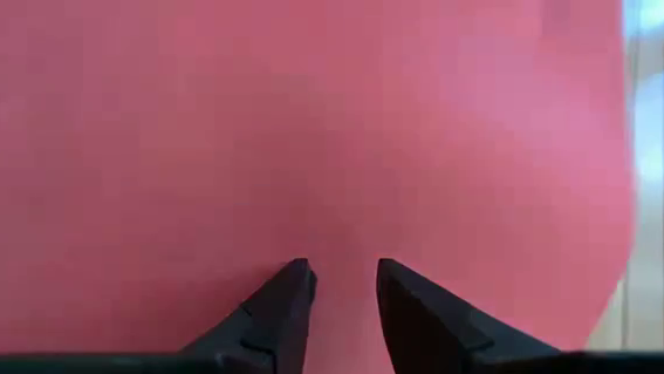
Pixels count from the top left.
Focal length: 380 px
Prompt: Which one, up or down in the camera frame, makes the tool point straight at the red-pink sheet at (186, 140)?
Response: Shift up, then it points at the red-pink sheet at (186, 140).

Prompt: To center the gripper on the red-pink sheet at (186, 140), go left or right?
Response: For the red-pink sheet at (186, 140), it's left.

